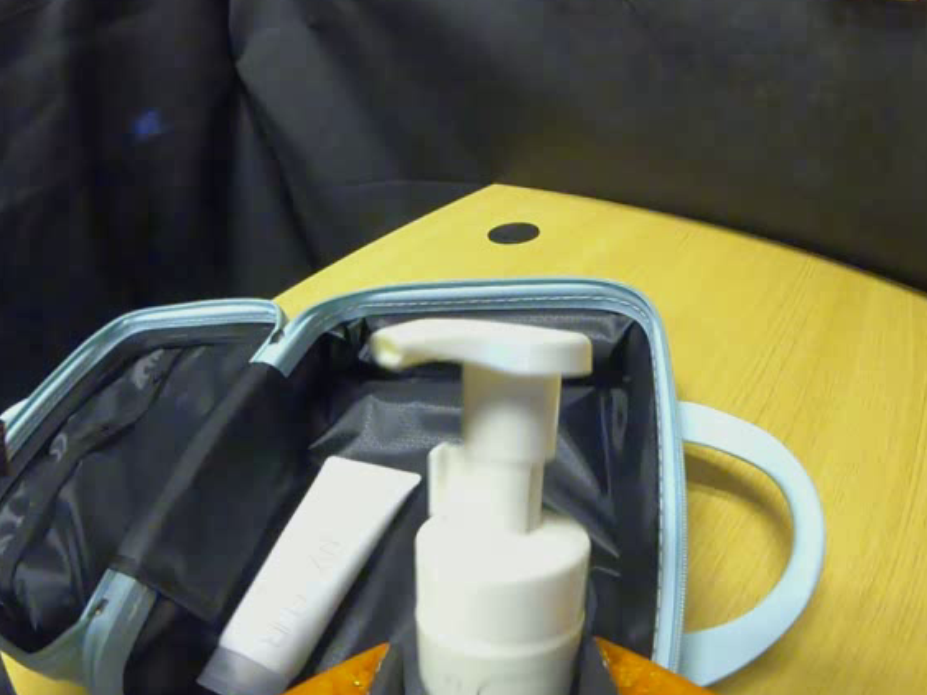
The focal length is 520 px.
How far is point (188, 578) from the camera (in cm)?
19.5
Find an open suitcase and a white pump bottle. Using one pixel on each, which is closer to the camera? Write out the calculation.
Open suitcase: pixel (664, 475), depth ~ 21.1 cm
White pump bottle: pixel (501, 592), depth ~ 10.4 cm
Compare the depths: 10.4 < 21.1
Answer: white pump bottle
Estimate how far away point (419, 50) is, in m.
0.445
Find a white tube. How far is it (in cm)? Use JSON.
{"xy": [308, 573], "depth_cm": 22.1}
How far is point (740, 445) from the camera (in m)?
0.241
